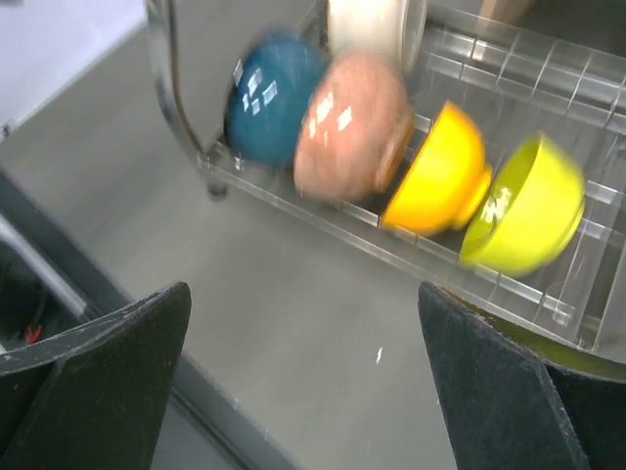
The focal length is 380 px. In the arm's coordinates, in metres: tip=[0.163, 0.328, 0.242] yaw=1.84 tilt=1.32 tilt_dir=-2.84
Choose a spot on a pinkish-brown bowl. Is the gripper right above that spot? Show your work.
Pinkish-brown bowl: pixel (357, 124)
Where the gripper would land: (331, 365)
Gap right in the picture ~ 0.029 m
Gap up in the picture ~ 0.148 m
Picture right, in the arm's axes = (cos(yaw), sin(yaw)) = (cos(1.84), sin(1.84)) = (-0.266, 0.964)
Picture up, in the arm's axes = (-sin(yaw), cos(yaw)) = (-0.964, -0.266)
Move = gap right * picture right + gap up * picture up = 0.029 * (-0.266, 0.964) + 0.148 * (-0.964, -0.266) = (-0.150, -0.011) m
New position = tip + move = (0.163, 0.328) + (-0.150, -0.011) = (0.013, 0.317) m
Distance to move = sqrt((-0.150)**2 + (-0.011)**2) = 0.150 m
Lined up (within 0.02 m)? 0.150 >= 0.02, so no
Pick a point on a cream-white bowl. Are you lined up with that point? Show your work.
Cream-white bowl: pixel (381, 26)
Where the gripper would land: (331, 365)
Gap right in the picture ~ 0.054 m
Gap up in the picture ~ 0.250 m
Picture right, in the arm's axes = (cos(yaw), sin(yaw)) = (cos(1.84), sin(1.84)) = (-0.266, 0.964)
Picture up, in the arm's axes = (-sin(yaw), cos(yaw)) = (-0.964, -0.266)
Move = gap right * picture right + gap up * picture up = 0.054 * (-0.266, 0.964) + 0.250 * (-0.964, -0.266) = (-0.255, -0.014) m
New position = tip + move = (0.163, 0.328) + (-0.255, -0.014) = (-0.092, 0.314) m
Distance to move = sqrt((-0.255)**2 + (-0.014)**2) = 0.255 m
Lined up (within 0.02 m)? 0.255 >= 0.02, so no
